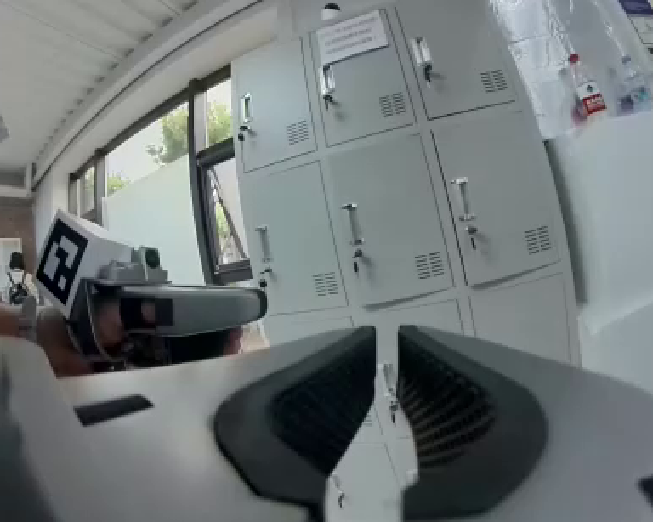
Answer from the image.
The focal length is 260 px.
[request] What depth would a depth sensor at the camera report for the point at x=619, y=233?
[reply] It's about 14.8 inches away.
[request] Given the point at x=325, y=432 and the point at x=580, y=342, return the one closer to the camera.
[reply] That's the point at x=325, y=432.
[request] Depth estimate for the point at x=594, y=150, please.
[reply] The point at x=594, y=150 sits about 14.4 inches away.
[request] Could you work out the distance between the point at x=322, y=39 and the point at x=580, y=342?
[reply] About 47.8 inches.
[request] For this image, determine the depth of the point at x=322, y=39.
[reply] The camera is 25.7 inches from the point at x=322, y=39.
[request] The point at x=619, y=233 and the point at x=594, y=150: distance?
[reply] About 8.7 inches apart.
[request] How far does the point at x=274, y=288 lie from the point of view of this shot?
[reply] Roughly 32.1 inches from the viewpoint.
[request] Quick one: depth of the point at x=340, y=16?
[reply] 24.3 inches.
